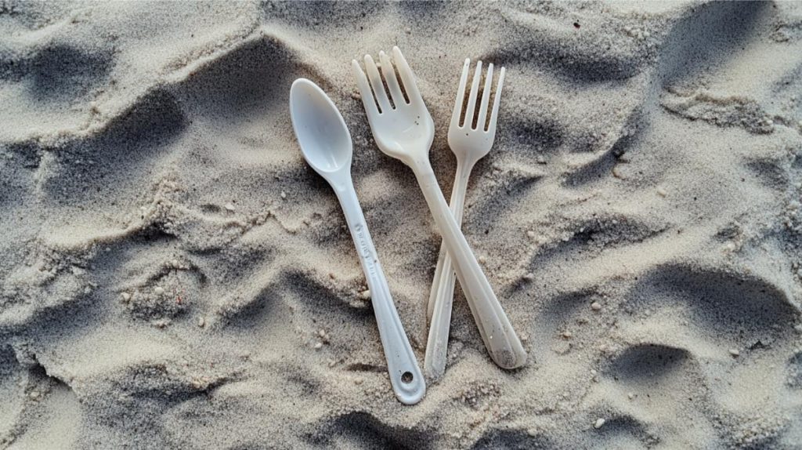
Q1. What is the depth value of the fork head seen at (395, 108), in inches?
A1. 13.5 in

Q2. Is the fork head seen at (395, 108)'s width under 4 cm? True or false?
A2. True

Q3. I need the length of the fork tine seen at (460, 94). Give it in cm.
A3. 3.4 cm

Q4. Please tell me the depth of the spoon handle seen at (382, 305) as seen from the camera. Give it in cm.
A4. 32.3 cm

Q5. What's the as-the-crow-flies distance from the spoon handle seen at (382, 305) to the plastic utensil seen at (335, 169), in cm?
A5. 6.9 cm

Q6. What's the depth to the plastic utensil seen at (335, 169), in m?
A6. 0.337 m

